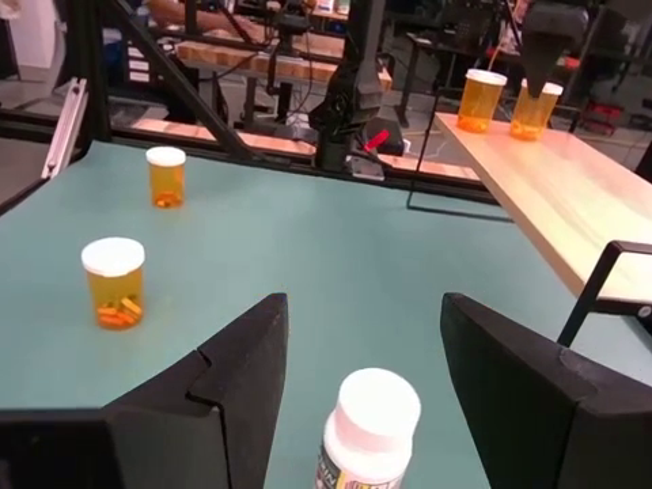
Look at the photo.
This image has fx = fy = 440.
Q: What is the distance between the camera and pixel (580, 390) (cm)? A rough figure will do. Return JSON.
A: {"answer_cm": 6}
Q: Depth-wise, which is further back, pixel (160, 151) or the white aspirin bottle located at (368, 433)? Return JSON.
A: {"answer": "pixel (160, 151)"}
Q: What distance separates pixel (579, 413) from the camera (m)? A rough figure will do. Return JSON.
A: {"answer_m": 0.06}
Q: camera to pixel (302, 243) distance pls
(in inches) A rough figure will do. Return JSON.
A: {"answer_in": 21}
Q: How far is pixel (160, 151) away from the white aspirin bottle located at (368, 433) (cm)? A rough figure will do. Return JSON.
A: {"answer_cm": 45}
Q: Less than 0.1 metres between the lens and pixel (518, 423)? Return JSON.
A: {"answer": true}
